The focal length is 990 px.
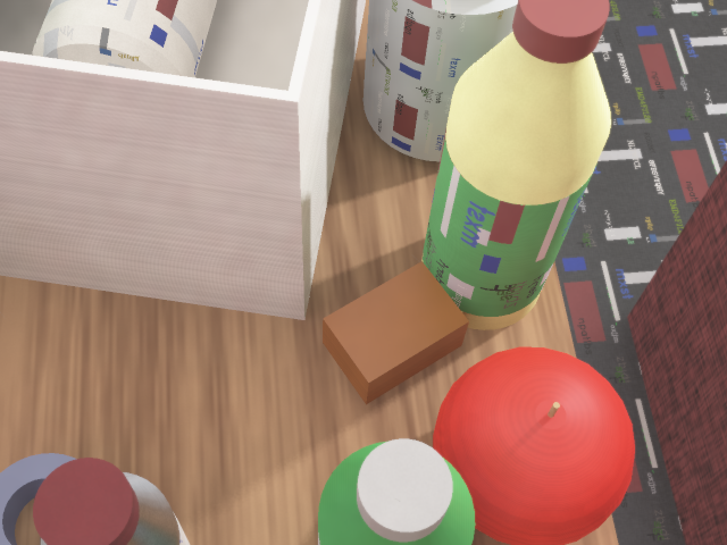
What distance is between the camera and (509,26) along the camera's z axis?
438 mm

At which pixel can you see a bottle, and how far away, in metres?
[517,160], 0.361 metres

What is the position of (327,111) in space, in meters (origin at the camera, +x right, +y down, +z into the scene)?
(-0.016, -0.072, 0.441)

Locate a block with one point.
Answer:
(394, 332)

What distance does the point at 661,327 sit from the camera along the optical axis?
130.0cm

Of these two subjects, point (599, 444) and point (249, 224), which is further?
point (249, 224)

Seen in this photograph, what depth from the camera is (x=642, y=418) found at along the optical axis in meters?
1.35

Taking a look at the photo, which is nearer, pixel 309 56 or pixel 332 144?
pixel 309 56

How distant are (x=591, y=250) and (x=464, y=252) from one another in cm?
109.3

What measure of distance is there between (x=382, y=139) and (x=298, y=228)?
0.14m

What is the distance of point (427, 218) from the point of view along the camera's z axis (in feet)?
1.67

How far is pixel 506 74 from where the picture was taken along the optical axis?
13.70 inches

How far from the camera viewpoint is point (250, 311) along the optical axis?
480 millimetres

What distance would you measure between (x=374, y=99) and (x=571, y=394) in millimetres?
198

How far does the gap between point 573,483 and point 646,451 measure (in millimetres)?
1016

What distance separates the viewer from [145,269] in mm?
456

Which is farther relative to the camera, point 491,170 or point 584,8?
point 491,170

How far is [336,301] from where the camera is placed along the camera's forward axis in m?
0.48

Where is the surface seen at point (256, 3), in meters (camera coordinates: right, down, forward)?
(-0.062, -0.156, 0.571)
